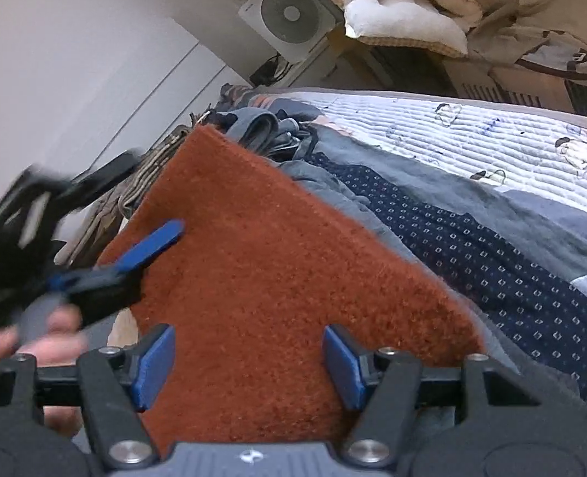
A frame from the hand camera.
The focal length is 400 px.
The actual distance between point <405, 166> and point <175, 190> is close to 27.1 centimetres.
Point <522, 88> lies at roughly 72.8 centimetres from the camera.
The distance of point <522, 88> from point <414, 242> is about 64.7 centimetres.
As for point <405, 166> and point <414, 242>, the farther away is point <405, 166>.
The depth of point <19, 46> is 139.0 centimetres.
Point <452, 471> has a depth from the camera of 5.1 centimetres.
